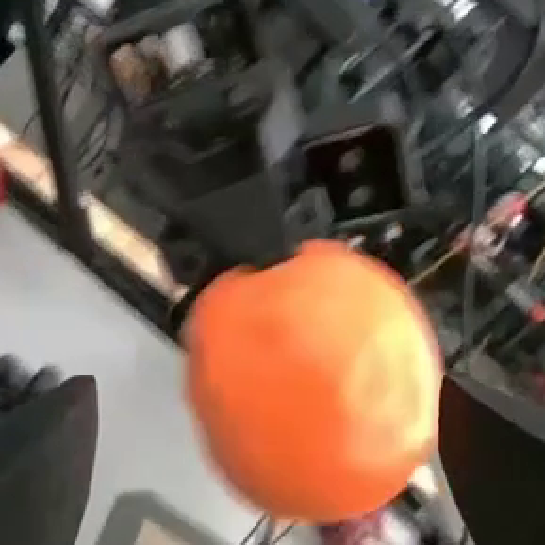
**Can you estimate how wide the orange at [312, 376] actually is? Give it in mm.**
roughly 65mm

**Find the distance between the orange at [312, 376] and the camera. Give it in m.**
roughly 0.145m

